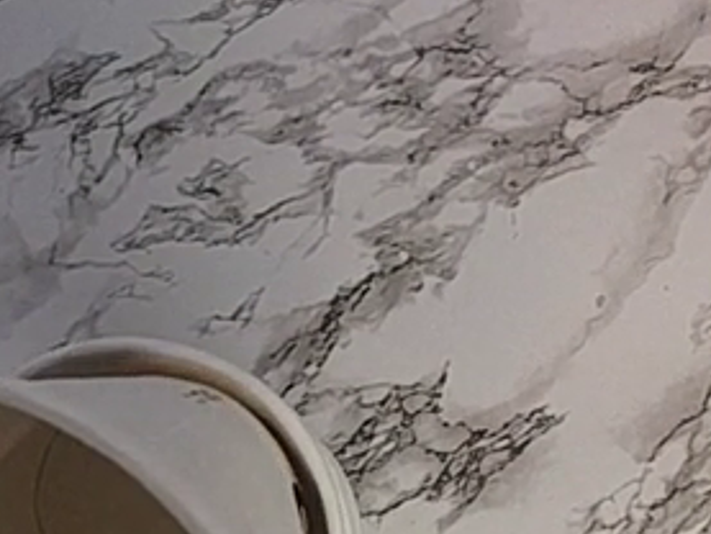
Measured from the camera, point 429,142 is 40.7 cm away.
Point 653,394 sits 38.2 cm from the camera.
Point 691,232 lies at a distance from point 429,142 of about 13.5 cm.
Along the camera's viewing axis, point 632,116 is 41.0 cm out.
